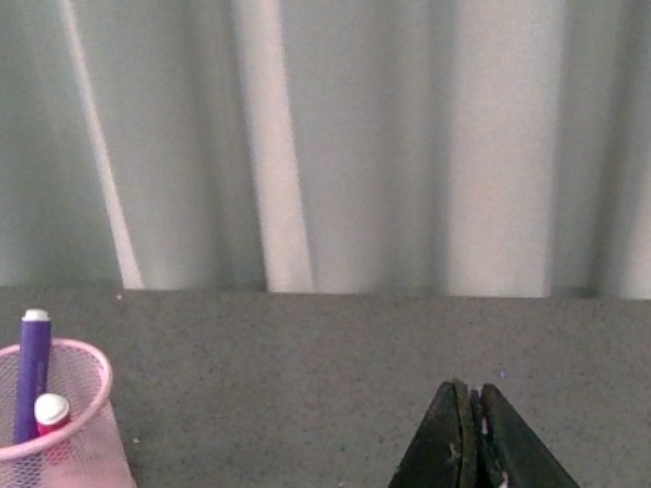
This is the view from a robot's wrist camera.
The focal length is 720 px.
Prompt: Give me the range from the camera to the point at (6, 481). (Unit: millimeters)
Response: 369 mm

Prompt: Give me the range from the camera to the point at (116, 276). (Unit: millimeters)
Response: 707 mm

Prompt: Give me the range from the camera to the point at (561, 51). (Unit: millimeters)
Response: 521 mm

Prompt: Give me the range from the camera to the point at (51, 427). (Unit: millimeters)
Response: 365 mm

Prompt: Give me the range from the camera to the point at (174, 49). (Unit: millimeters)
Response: 580 mm

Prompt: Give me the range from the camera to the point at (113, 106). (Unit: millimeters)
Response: 574 mm

